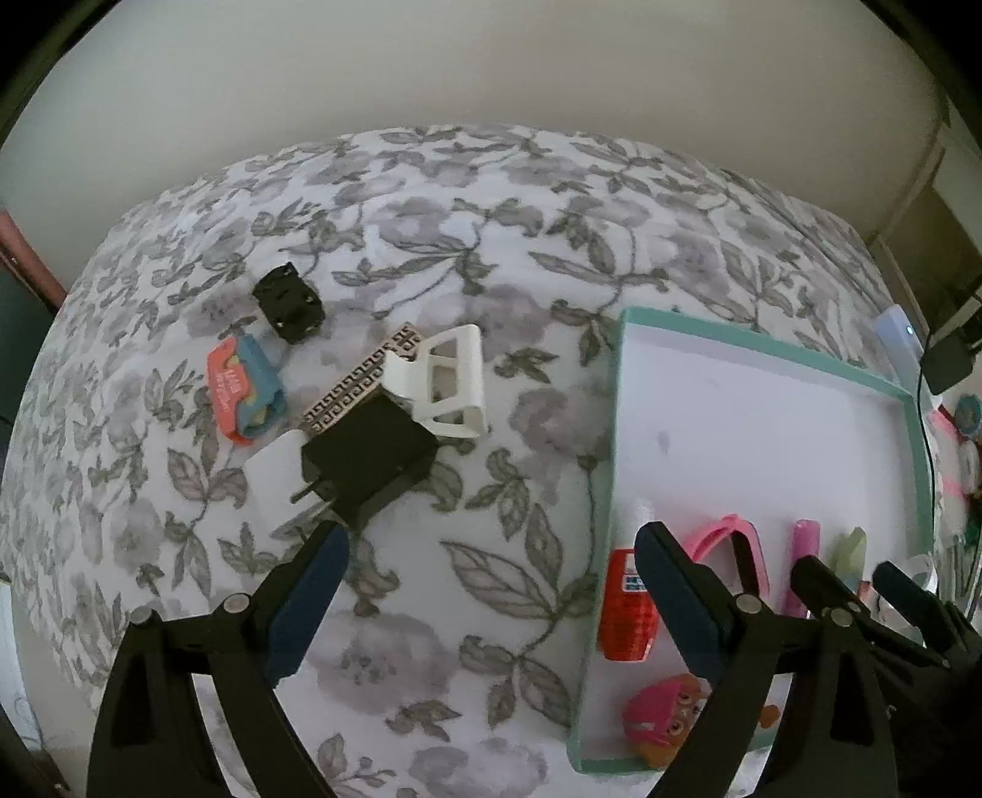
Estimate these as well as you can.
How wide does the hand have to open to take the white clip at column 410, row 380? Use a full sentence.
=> The real width of the white clip at column 410, row 380 is roughly 4.7 cm.
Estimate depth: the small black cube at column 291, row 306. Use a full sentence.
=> The picture puts the small black cube at column 291, row 306 at a depth of 20.2 cm.
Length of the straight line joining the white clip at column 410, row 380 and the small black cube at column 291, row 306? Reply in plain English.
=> Straight-line distance, the white clip at column 410, row 380 to the small black cube at column 291, row 306: 10.0 cm.
